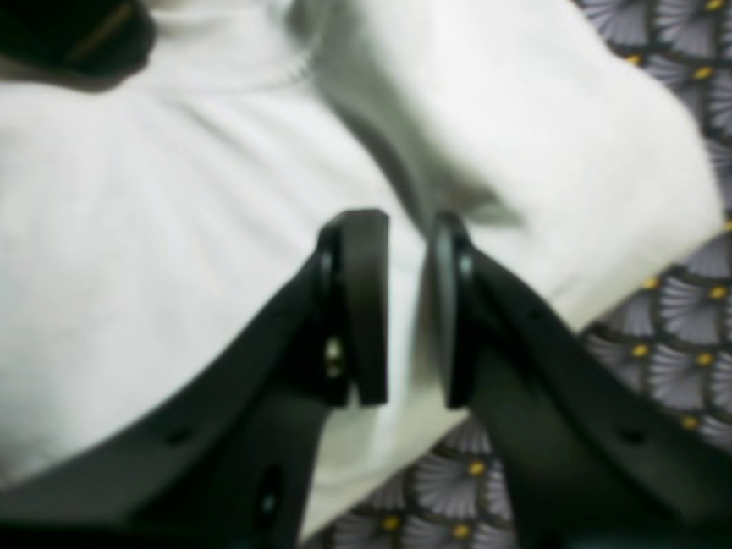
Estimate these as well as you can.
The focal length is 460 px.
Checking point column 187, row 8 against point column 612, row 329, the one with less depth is point column 187, row 8.
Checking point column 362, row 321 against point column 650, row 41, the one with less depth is point column 362, row 321.
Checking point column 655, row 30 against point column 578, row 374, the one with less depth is point column 578, row 374.
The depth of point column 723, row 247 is 166 mm.
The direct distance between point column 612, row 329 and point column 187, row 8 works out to 179 mm.
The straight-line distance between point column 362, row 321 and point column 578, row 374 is 43 mm.
